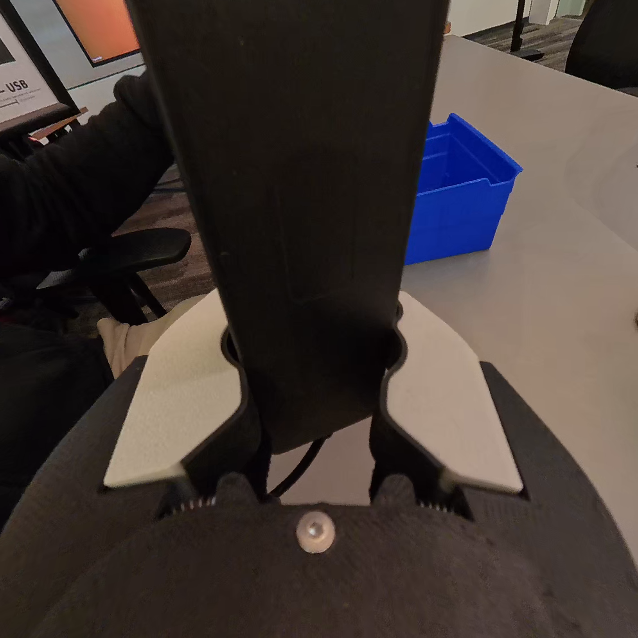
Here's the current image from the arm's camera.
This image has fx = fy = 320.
What depth does the camera see the grey table near x=548, y=264 at? Report lengths in m. Answer in JSON.

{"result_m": 0.36}

What depth would a depth sensor at the camera report for the long flat black hub near x=288, y=142? Report lengths in m. Answer in JSON.

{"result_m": 0.06}

What's the camera depth reading for the surface at x=169, y=622? Report lengths in m. Answer in JSON.

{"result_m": 0.04}

The surface at x=97, y=216 or the surface at x=180, y=579, which one's closer? Answer in JSON.

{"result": "surface at x=180, y=579"}

Which is further into the scene, the surface at x=192, y=292 or the surface at x=284, y=367? Answer in JSON.

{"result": "surface at x=192, y=292"}

Measure the straight-line distance from the grey table near x=548, y=264 to the long flat black hub near x=288, y=142. Report lengths in m. Answer in JSON.

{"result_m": 0.41}

How far away from the viewer does the surface at x=618, y=448 sit? Report lengths in m. Answer in JSON.

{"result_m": 0.23}

